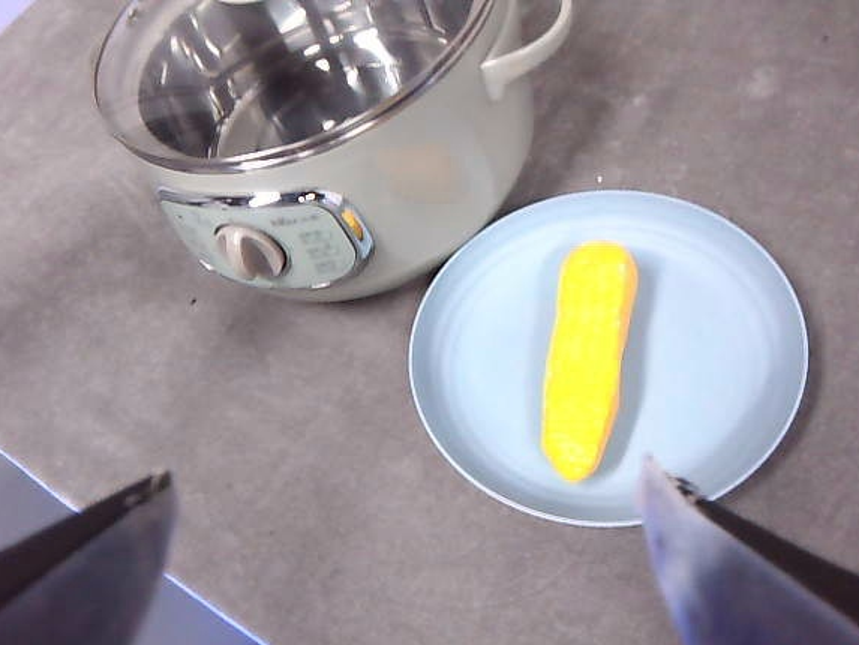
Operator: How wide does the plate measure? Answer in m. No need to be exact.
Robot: about 0.20 metres
